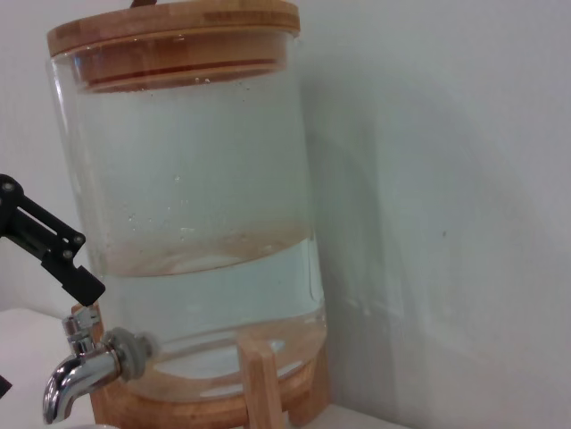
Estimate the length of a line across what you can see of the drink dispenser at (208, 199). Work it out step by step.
Actual span ~ 14.2 cm
Endpoints: (79, 211), (309, 191)
Span in the image = sqrt((309 - 79)**2 + (211 - 191)**2) = 231 px
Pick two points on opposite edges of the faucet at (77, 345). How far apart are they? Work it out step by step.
Actual span ~ 4.4 cm
Endpoints: (63, 320), (100, 387)
Span in the image = sqrt((100 - 63)**2 + (387 - 320)**2) = 77 px
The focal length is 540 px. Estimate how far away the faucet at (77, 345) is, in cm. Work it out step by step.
Depth = focal length * actual span / span in the image = 540 * 4.4 / 77 = 30.9 cm
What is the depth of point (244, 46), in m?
0.30
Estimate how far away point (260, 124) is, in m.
0.32
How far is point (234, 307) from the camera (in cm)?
31.8
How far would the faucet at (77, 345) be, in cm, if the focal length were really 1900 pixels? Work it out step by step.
Depth = focal length * actual span / span in the image = 1900 * 4.4 / 77 = 108.6 cm
